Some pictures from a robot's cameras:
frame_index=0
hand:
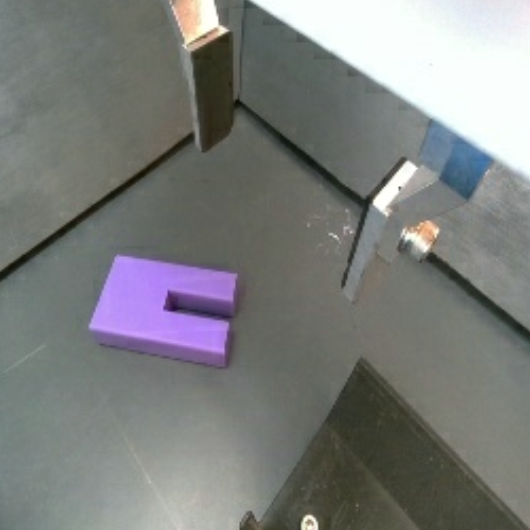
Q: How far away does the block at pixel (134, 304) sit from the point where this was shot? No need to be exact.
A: 244 millimetres
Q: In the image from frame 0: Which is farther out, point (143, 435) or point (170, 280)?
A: Point (170, 280)
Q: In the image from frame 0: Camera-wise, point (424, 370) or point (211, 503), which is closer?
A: Point (211, 503)
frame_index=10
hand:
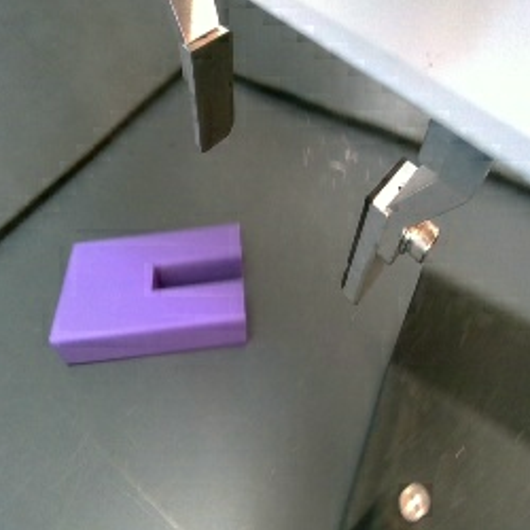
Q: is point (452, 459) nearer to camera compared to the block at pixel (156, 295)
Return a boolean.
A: True
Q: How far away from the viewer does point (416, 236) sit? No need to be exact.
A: 113 millimetres
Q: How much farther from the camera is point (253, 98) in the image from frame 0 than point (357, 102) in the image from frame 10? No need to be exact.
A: 104 millimetres
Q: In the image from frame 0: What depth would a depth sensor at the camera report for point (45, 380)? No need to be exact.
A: 236 millimetres
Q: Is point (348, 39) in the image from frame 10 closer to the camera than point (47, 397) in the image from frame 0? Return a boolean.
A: True
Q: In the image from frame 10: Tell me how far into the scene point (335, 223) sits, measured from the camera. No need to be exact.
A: 230 millimetres
